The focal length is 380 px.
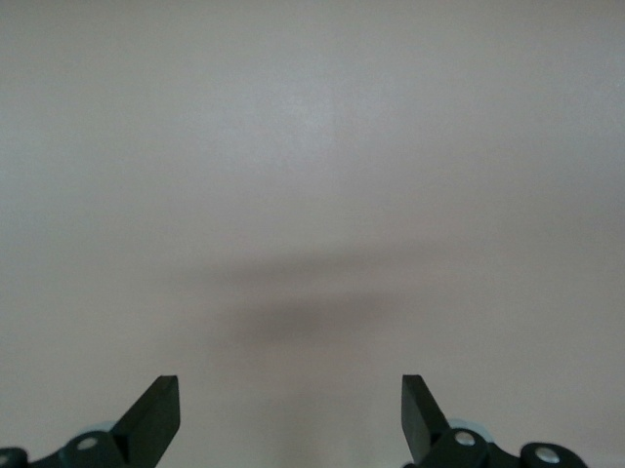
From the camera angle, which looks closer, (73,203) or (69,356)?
(73,203)

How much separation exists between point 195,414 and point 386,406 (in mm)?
309

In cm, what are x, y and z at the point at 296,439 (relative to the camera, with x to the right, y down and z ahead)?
(-3.2, 33.2, 62.1)

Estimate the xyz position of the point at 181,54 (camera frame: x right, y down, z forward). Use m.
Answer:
(-0.186, -0.255, 0.519)

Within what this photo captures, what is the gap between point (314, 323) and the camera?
1.929 ft

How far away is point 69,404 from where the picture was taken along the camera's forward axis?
0.60 metres

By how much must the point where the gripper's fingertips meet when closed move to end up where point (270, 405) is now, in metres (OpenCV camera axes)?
(-0.062, 0.208, 0.445)

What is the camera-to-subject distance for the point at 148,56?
51.8 cm

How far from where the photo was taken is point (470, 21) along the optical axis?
0.52 metres

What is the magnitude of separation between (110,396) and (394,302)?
475mm

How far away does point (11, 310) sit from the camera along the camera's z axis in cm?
57.4

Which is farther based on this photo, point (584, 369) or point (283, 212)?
point (584, 369)

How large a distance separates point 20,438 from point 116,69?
0.60m

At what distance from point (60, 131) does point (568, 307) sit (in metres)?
0.81

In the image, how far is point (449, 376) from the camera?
1.993 ft

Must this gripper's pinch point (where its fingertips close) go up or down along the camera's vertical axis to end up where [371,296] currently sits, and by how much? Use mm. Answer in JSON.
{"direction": "down", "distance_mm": 28}

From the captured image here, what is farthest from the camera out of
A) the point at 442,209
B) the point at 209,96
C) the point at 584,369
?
the point at 584,369

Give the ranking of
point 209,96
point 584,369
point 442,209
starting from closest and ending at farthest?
point 209,96 < point 442,209 < point 584,369

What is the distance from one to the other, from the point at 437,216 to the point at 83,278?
54.2cm

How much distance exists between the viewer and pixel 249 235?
56.3 cm

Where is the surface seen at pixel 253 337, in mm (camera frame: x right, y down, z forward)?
(-97, 156, 590)

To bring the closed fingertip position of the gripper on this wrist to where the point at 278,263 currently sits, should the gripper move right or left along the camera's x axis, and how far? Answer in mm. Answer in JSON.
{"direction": "left", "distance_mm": 45}

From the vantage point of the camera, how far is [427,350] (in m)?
0.60

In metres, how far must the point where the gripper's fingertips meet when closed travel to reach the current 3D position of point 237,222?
0.42

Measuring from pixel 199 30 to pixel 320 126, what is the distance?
0.21 meters

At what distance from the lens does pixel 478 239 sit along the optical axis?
0.57 meters
